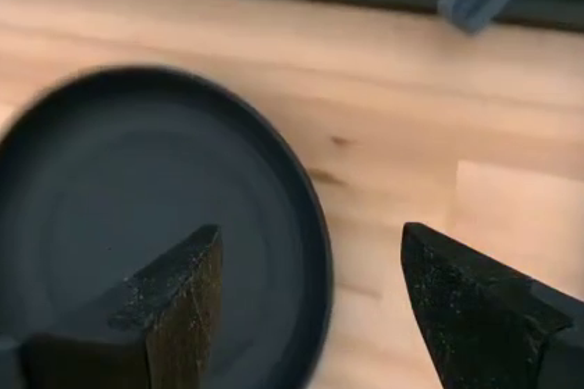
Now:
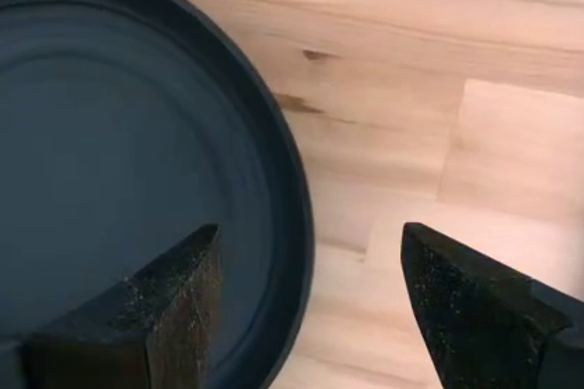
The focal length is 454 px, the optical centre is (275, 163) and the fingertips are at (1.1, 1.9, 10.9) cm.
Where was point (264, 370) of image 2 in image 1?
out of view
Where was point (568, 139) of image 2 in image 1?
[546, 212]
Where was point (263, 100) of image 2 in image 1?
[295, 169]
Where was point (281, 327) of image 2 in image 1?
[305, 357]
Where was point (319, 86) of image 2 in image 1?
[343, 164]
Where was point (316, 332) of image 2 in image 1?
[339, 368]
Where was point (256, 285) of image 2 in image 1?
[290, 321]
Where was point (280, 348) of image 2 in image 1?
[303, 373]
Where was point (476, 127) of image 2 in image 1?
[469, 199]
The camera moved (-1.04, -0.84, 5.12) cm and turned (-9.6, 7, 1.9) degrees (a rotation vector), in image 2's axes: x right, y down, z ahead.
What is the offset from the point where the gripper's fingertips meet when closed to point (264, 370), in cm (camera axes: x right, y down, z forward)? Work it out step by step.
Match in image 1: out of view, so can't triangulate
Depth: about 16.9 cm
Right of the camera = (x - centre x) * depth / focal length = (264 - 275) * 16.9 / 454 = -0.4 cm
Down from the camera = (y - centre y) * depth / focal length = (370 - 163) * 16.9 / 454 = 7.7 cm
Offset = (right, down, depth) - fingertips = (-0.4, 7.7, 16.9) - (1.1, 1.9, 10.9) = (-1.5, 5.8, 6.0) cm
Is that point where the fingertips would close? no
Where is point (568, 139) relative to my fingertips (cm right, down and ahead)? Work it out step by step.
Match in image 1: (546, 212)
Lens distortion: small
Corrected for the turn = (546, 212) rotated by (9.6, -7, -1.9) degrees = (475, 127)
Disparity in x = 475 - 568 = -93 px
Pixels from centre = 475 - 275 = 200 px
Depth = (focal length * move right - pixels from centre * move ahead) / disparity = (454 * (-1.04) - 200 * 5.12) / (-93) = (-472.16 - 1024) / (-93) = -1496.16 / (-93) = 16.1 cm
Right of the camera = (x - centre x) * depth / focal length = (568 - 275) * 16.1 / 454 = 10.4 cm
Down from the camera = (y - centre y) * depth / focal length = (139 - 163) * 16.1 / 454 = -0.9 cm
Offset = (right, down, depth) - fingertips = (10.4, -0.9, 16.1) - (1.1, 1.9, 10.9) = (9.3, -2.8, 5.2) cm
Is that point where the fingertips would close? no
